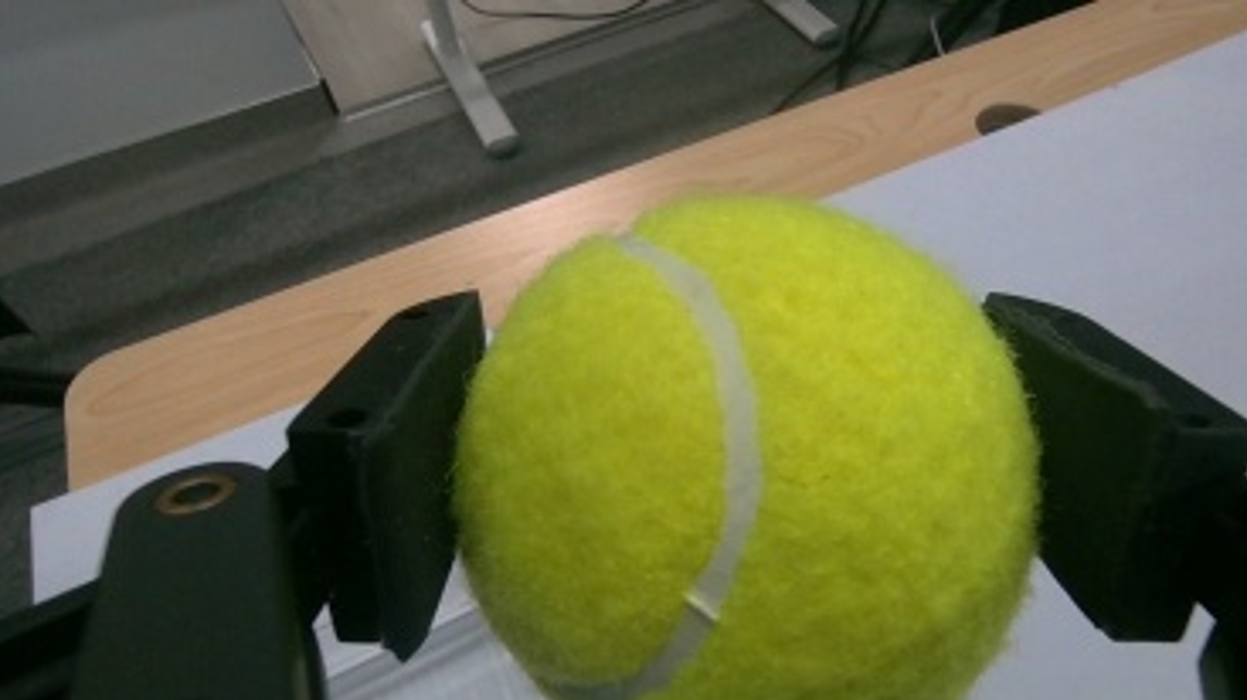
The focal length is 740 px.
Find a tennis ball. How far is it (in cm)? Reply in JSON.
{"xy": [745, 501], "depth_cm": 7.2}
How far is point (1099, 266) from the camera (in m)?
0.365
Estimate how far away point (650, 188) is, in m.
0.441
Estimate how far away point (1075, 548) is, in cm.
8.9
